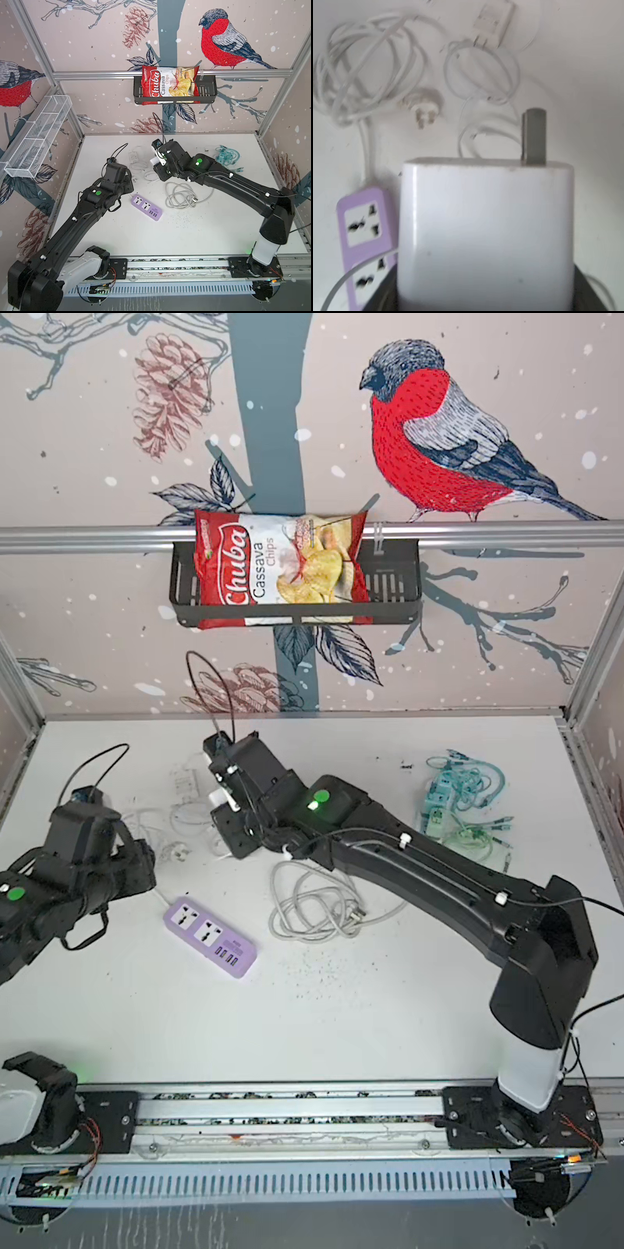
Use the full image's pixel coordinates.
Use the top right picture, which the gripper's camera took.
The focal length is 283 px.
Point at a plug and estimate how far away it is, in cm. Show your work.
Location: (484, 251)
Opposite edges: (398, 238), (572, 240)
Size in pixels = √((572 - 398)² + (240 - 238)²) = 174 px
True size ≈ 4.8 cm
Distance = focal length · true size / size in pixels = 283 · 4.8 / 174 = 7.8 cm
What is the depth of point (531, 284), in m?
0.07
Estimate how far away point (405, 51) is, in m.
0.39
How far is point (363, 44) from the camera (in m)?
0.39
